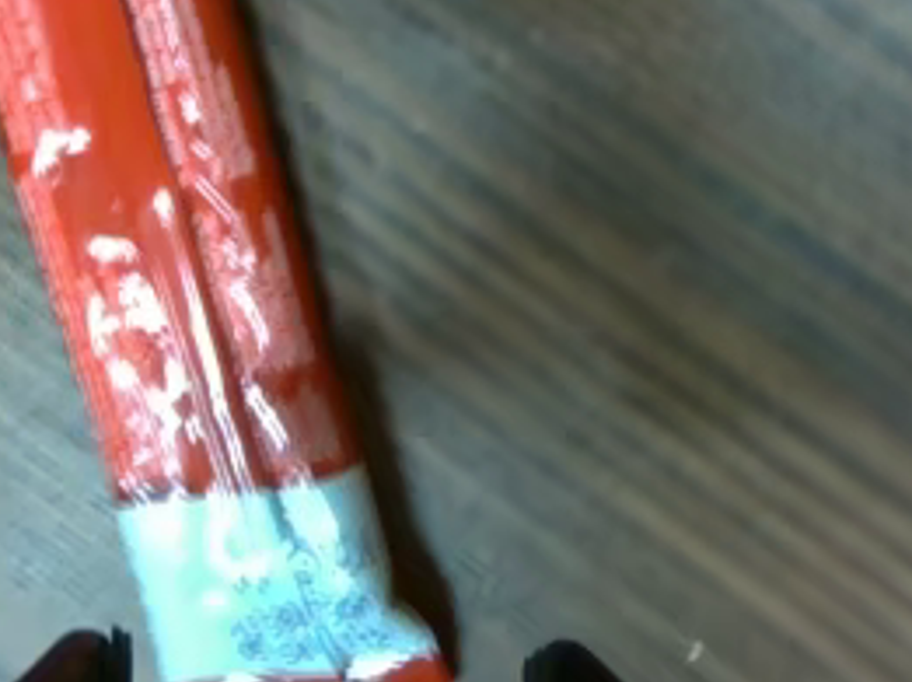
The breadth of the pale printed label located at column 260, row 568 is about 1.1 inches.
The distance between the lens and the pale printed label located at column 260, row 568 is 4.7 inches.
